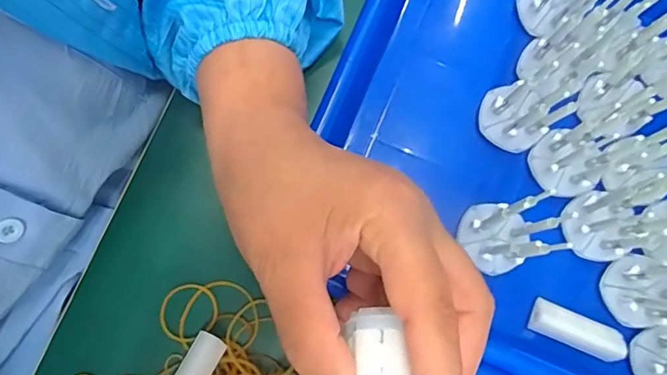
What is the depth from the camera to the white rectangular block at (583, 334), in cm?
27.5
